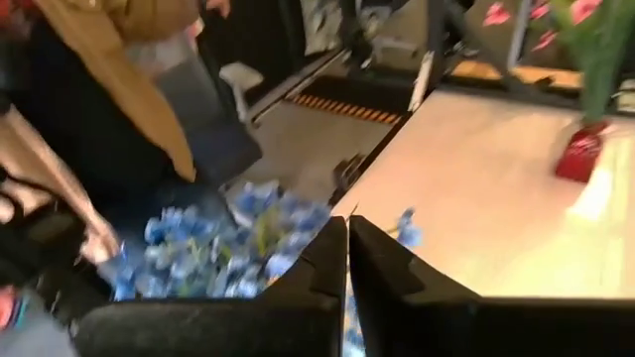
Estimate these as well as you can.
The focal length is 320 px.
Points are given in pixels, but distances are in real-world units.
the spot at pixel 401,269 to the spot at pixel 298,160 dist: 2107 mm
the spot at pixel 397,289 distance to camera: 64 mm
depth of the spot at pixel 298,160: 2166 mm
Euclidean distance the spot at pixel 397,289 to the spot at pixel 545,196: 629 mm
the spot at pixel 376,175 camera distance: 689 mm
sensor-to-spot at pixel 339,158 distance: 2102 mm
